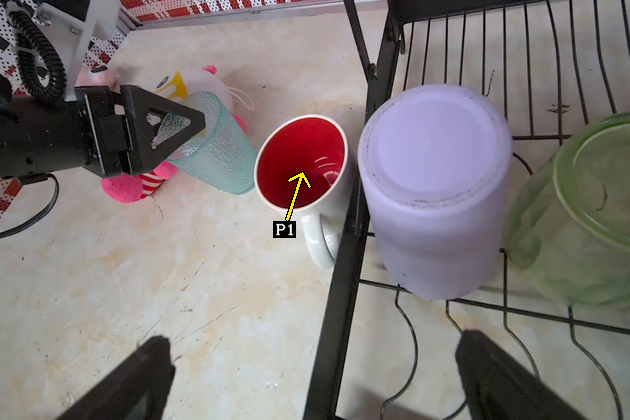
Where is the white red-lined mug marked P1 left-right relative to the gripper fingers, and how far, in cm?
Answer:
About 1.2cm left.
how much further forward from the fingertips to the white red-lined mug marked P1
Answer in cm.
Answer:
20.8cm along the approach axis.
